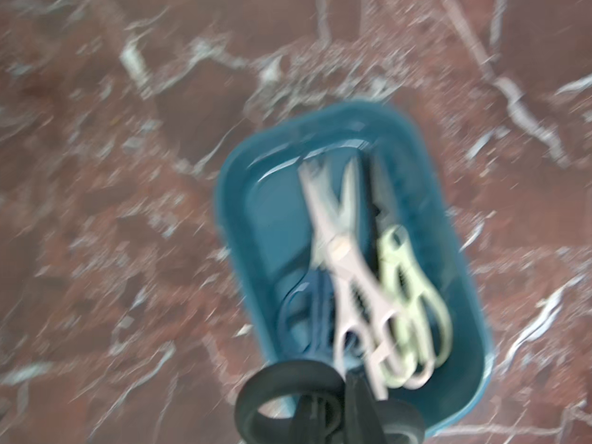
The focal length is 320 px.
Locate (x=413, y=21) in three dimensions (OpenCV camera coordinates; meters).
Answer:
(0.119, -0.189, 0.301)

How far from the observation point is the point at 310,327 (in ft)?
0.89

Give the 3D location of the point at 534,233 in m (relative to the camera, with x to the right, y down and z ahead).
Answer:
(0.248, 0.012, 0.302)

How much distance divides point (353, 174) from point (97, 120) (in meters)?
0.23

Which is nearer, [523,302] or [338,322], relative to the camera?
[338,322]

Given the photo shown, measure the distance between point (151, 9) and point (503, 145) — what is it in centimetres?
36.1

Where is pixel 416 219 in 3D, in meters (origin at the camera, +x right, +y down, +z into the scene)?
(0.111, -0.002, 0.278)

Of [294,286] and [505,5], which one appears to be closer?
[294,286]

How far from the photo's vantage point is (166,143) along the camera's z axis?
0.984 ft

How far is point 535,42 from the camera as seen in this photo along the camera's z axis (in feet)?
0.99

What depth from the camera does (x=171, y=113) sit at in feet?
0.98

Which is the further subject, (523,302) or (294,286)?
(523,302)

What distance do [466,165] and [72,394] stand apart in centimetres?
40.9

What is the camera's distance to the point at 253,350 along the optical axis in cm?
30.1

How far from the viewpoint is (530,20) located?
0.989 feet

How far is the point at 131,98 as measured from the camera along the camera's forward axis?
30.0 cm

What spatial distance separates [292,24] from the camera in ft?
0.99

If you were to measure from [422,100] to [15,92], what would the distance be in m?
0.37

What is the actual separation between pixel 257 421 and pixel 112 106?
29.1cm

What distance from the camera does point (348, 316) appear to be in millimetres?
258

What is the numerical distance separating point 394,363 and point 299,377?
0.609 feet
